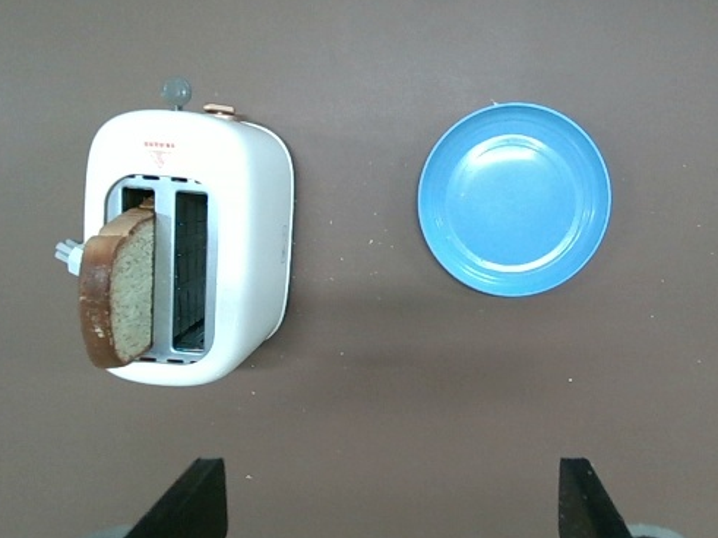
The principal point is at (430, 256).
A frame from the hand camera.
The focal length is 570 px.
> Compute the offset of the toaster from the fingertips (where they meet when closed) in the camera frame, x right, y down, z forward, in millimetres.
[-156, -124, 272]
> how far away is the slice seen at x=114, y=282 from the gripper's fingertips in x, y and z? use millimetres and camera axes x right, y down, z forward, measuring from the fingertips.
[-203, -44, 216]
